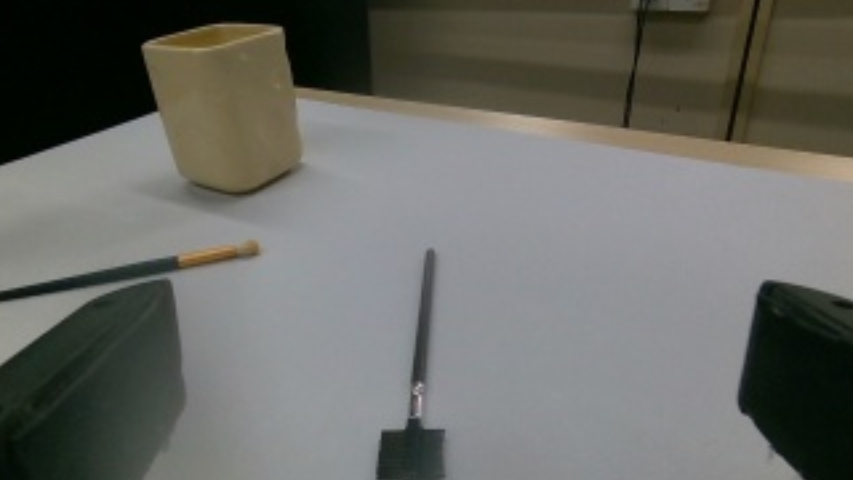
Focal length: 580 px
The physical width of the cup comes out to 10 cm.
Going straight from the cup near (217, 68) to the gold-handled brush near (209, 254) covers 13 cm.
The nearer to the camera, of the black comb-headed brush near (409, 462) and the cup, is the black comb-headed brush.
